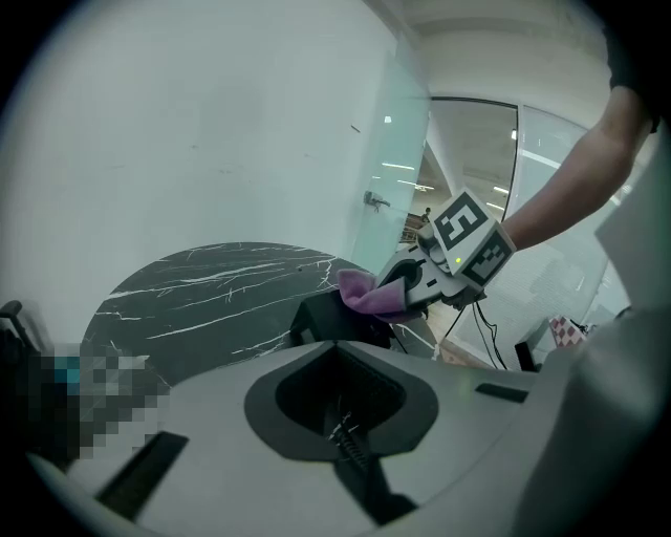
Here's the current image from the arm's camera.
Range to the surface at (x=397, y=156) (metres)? 1.07 metres
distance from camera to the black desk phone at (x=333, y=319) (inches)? 8 inches
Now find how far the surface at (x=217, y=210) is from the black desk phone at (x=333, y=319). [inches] 24 inches
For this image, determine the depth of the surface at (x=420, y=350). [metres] 0.28 metres
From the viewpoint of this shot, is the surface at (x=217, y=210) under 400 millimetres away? no
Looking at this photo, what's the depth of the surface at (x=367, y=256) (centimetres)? 127 centimetres
